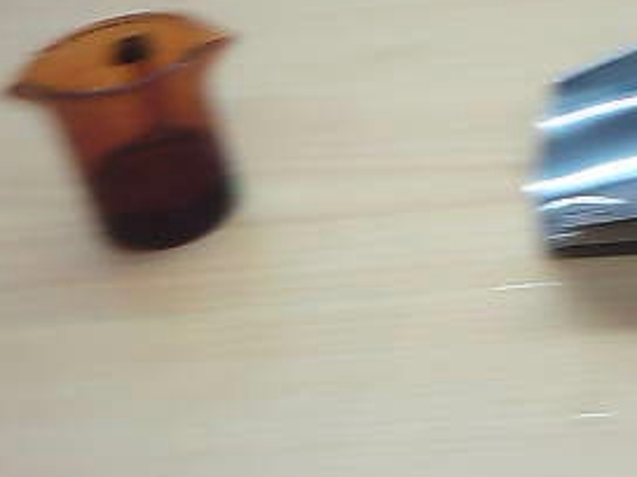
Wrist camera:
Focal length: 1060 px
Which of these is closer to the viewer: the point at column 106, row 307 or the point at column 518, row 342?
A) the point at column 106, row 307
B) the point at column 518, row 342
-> B
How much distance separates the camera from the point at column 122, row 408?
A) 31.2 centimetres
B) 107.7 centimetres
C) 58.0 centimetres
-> A
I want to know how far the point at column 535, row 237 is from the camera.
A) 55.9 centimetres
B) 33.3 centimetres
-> B
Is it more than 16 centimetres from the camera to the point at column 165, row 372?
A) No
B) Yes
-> B
